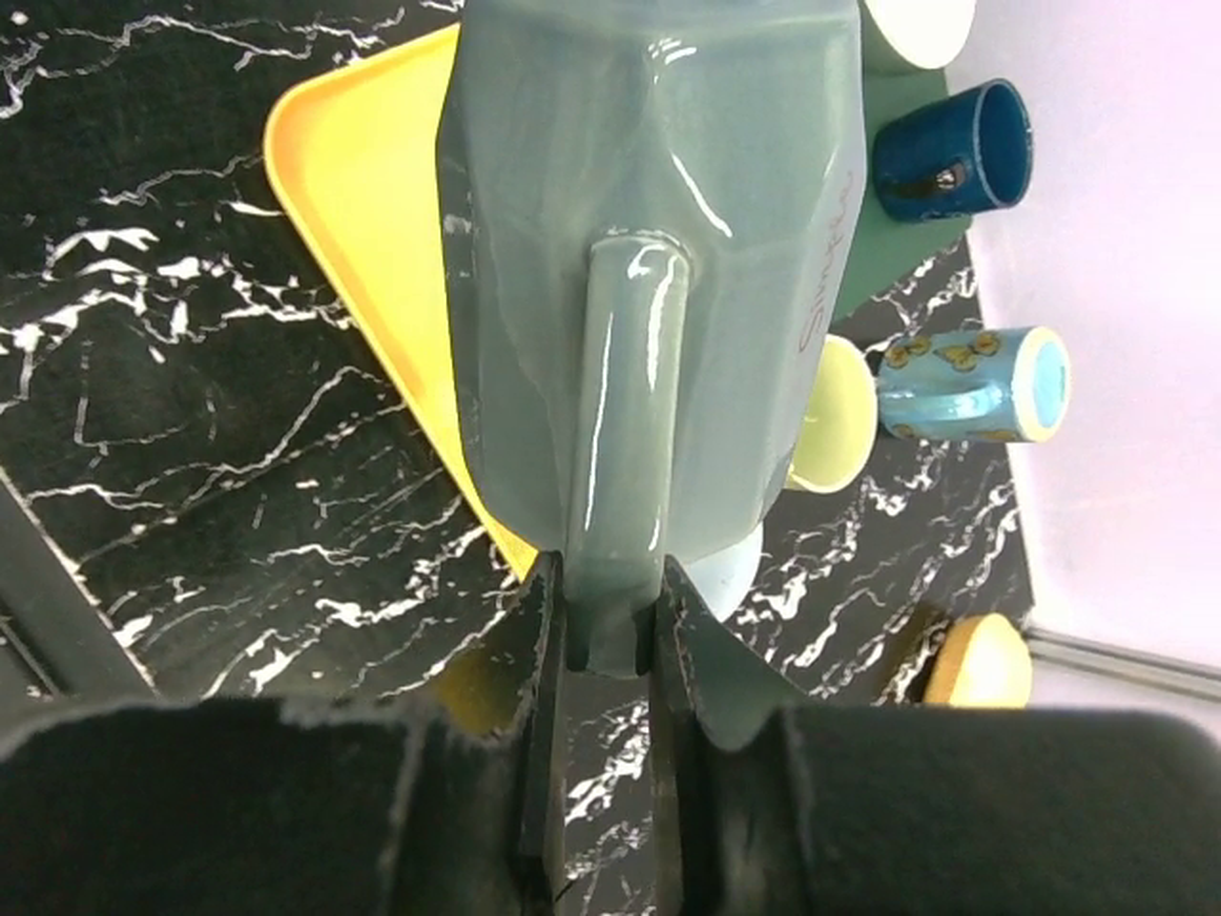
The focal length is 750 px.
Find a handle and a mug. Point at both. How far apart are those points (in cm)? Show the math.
Handle: at (638, 275), depth ~ 10.6 cm
Mug: at (973, 386), depth ~ 52.9 cm
Gap across the image ~ 25.2 cm
Depth gap = 52.9 - 10.6 = 42.3 cm
Total distance = sqrt(gap across the image**2 + depth gap**2) = sqrt(25.2**2 + 42.3**2) = 49.2 cm
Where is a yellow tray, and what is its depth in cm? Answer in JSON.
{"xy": [350, 138], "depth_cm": 32.7}
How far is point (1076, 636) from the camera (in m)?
0.819
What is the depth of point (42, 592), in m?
0.272
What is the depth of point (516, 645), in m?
0.094
